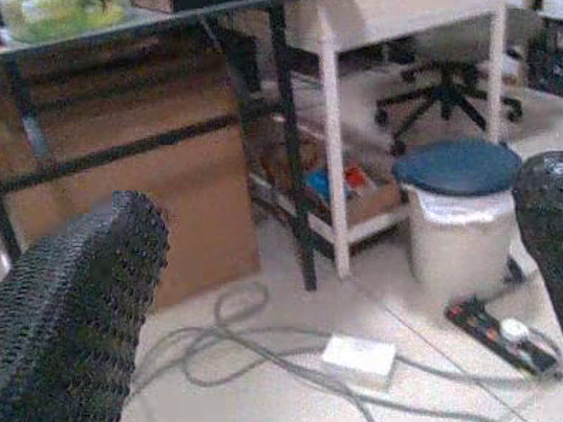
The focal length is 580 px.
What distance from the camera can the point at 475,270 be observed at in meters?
1.258

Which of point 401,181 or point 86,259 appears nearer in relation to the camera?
point 86,259

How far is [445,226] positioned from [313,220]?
1.193 feet

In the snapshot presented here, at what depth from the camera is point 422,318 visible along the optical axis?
127.9 centimetres

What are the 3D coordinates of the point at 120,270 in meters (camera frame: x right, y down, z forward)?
(-0.023, 0.008, 0.084)

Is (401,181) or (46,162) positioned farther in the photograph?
(401,181)

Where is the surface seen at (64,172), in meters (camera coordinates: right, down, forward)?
(-0.381, -0.069, 1.030)

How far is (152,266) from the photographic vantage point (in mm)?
95

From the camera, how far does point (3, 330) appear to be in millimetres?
65

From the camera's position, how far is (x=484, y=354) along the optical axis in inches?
46.13

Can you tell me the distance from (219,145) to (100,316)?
48.31 inches

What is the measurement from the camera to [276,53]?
3.783 ft

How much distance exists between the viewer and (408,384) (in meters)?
1.133

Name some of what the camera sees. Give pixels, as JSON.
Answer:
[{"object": "cardboard box", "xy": [145, 188]}]

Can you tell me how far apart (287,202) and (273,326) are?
1.233ft

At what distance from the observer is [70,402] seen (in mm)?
69

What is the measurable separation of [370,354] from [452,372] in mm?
162

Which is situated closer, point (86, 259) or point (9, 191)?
point (86, 259)
